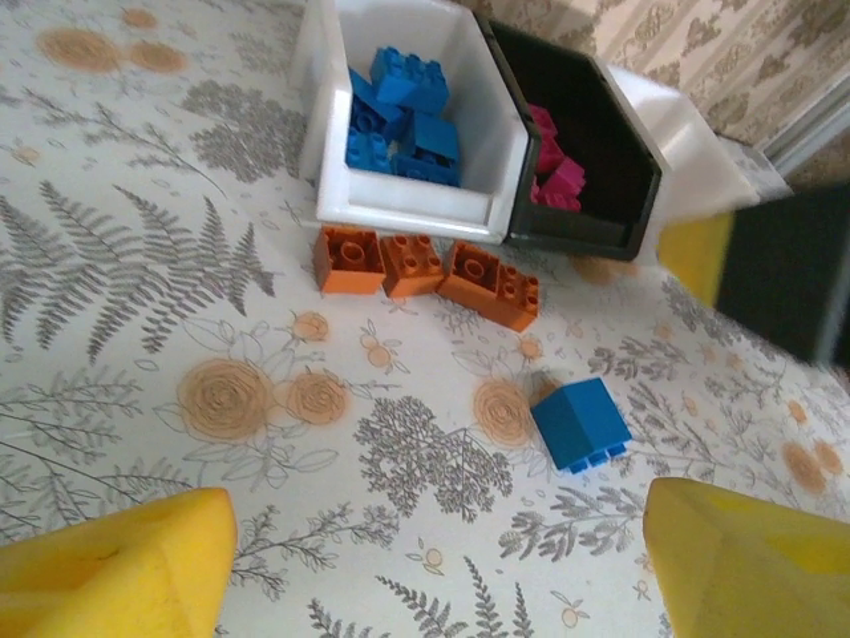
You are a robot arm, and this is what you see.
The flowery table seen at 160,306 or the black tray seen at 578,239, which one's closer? The flowery table, I think.
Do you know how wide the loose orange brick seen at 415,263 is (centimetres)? Probably around 3.4 centimetres.
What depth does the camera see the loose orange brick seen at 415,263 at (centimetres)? The loose orange brick seen at 415,263 sits about 29.2 centimetres away.
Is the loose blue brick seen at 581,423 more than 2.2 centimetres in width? Yes
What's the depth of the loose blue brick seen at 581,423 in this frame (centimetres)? The depth is 27.2 centimetres.
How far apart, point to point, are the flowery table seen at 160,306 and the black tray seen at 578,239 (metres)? It's about 0.264 metres.
